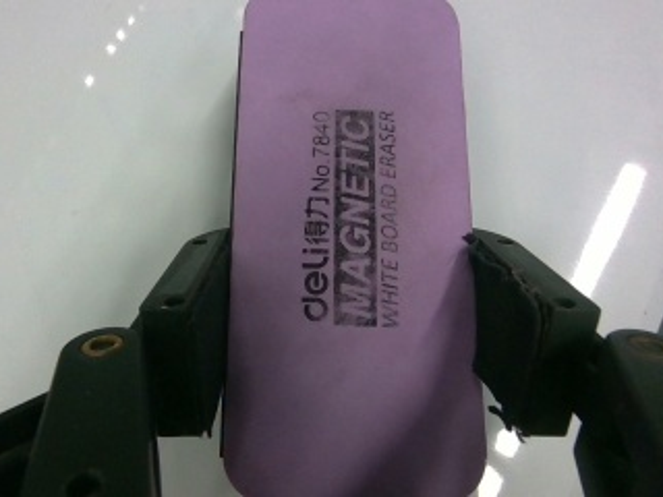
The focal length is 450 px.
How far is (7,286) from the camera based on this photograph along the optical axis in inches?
4.87

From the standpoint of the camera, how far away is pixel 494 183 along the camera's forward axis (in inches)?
4.94

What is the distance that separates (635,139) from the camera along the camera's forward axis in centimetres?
12.7

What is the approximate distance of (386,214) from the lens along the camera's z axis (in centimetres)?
8.3

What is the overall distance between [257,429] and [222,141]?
0.283 ft

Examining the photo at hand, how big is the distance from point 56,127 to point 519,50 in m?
0.14

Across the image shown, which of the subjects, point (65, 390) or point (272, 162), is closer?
point (65, 390)

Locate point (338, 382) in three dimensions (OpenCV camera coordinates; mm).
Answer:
(1, 23, 76)

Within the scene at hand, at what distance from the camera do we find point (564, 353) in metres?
0.07

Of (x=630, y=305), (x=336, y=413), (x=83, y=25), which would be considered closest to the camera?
(x=336, y=413)

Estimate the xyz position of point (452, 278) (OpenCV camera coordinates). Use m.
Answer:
(0.022, 0.005, 0.082)

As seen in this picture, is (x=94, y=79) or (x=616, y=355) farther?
(x=94, y=79)

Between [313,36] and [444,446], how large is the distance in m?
0.08

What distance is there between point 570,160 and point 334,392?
9.5cm

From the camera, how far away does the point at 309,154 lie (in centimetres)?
8.5

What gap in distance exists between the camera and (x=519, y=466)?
11.0cm

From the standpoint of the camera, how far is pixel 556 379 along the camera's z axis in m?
0.07

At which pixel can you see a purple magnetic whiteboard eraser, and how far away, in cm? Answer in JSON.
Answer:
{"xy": [349, 239], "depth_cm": 8.2}
